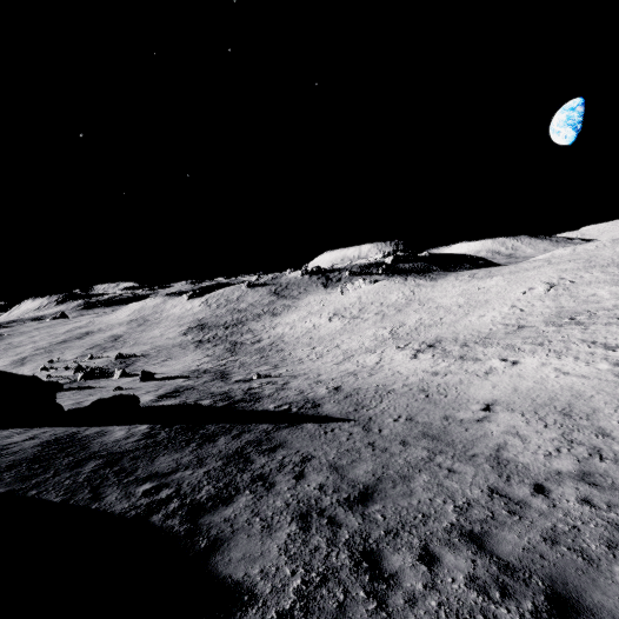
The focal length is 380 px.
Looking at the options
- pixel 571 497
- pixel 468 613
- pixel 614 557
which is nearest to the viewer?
pixel 468 613

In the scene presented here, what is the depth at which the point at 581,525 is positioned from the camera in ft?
25.3

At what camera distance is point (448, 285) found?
61.2 metres

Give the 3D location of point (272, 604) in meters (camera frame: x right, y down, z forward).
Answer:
(-0.58, 4.56, 5.60)

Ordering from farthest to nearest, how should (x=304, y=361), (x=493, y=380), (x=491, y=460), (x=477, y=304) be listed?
(x=477, y=304), (x=304, y=361), (x=493, y=380), (x=491, y=460)

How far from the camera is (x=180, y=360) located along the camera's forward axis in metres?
48.4

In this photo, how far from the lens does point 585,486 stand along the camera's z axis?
9143 mm

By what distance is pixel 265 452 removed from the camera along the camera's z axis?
11882 mm

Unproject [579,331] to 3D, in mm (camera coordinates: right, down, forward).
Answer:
(17034, 1486, 25092)

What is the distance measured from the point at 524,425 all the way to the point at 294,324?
180 feet

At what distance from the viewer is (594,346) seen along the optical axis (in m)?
21.3

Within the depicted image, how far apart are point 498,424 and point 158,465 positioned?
1156 cm

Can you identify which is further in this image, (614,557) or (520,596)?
(614,557)

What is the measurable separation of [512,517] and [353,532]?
3.44 m

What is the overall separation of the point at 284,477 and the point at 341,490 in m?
1.68

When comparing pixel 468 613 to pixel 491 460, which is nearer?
pixel 468 613

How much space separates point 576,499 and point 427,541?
12.9ft

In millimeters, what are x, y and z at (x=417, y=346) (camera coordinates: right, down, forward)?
(9494, 3435, 34244)

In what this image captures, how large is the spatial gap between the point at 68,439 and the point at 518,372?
20754 mm

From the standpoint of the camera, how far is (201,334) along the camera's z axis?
2842 inches

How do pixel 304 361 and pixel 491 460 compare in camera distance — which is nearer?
pixel 491 460

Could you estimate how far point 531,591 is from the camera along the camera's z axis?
5.97m

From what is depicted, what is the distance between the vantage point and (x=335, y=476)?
33.2 feet
